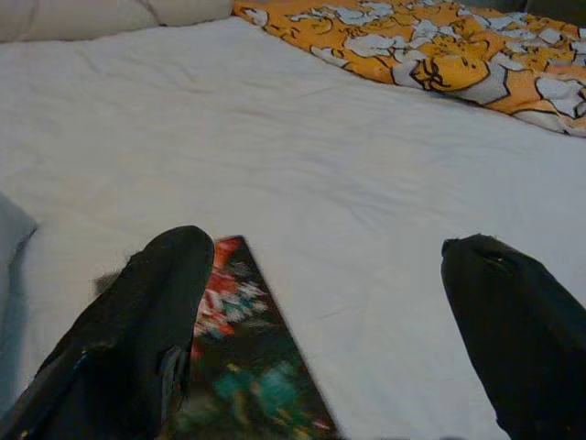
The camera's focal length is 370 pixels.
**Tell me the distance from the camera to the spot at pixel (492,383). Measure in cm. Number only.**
7.8

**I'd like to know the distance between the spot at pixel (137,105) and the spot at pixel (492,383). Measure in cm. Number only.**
62.7

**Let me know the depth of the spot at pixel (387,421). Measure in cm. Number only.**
25.5

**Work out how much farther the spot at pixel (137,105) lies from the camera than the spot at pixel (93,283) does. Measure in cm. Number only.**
27.3

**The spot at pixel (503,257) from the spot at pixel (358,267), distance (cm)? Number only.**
28.2

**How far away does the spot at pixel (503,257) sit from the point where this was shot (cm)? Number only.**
8.0

